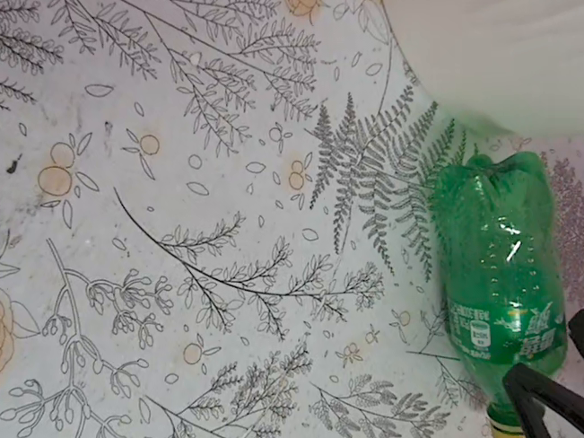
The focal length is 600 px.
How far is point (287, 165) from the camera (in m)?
0.298
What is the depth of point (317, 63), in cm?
30.4
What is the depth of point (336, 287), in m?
0.318
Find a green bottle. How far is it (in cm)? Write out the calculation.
Location: (490, 200)
Endpoints: (447, 311), (561, 295)
Apparent span = √((561 - 447)² + (311 - 295)²) = 115 px
True span ≈ 5.9 cm
Depth = focal length × true span / apparent span = 600 × 5.9 / 115 = 30.8 cm
